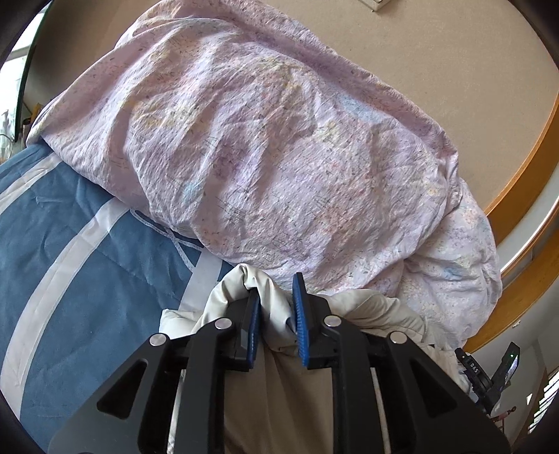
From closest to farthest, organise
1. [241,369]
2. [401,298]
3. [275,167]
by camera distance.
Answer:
[241,369], [275,167], [401,298]

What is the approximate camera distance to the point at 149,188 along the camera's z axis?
174 millimetres

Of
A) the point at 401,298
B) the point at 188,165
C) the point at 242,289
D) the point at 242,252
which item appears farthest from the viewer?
the point at 401,298

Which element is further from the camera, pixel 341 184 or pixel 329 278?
pixel 329 278

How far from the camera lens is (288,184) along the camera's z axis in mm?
200

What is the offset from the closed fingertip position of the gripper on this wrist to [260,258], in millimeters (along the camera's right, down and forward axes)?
(-19, -2, 97)

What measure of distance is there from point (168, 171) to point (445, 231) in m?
0.424

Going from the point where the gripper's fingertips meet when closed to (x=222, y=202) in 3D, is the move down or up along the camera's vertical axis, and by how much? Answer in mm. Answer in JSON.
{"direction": "up", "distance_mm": 57}

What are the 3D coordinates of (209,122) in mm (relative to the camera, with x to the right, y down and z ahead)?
(-63, -95, 171)

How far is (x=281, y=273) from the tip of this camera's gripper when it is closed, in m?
0.104

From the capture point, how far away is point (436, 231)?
1.018 ft

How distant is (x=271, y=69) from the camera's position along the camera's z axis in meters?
0.184

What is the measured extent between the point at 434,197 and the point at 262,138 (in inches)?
9.58

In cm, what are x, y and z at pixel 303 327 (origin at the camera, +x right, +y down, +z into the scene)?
(1.0, 3.9, 7.8)

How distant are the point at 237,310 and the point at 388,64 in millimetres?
406

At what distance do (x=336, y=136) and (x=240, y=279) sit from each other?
17.5 centimetres

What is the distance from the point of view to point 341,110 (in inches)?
8.11

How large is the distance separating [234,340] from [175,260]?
163 millimetres

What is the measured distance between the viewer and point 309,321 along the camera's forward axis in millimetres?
81

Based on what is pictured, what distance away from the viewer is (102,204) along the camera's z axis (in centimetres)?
17.9

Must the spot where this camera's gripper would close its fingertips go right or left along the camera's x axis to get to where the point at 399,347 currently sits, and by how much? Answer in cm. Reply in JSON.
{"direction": "right", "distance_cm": 4.4}

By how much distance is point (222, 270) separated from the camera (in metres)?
0.237

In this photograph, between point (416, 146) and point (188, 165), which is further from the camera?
point (416, 146)

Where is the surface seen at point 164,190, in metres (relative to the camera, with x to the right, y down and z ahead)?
(-0.106, -0.034, 0.176)

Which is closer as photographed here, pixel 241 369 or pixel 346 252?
pixel 241 369

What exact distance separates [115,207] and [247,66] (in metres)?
0.209

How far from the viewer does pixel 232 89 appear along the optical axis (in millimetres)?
174
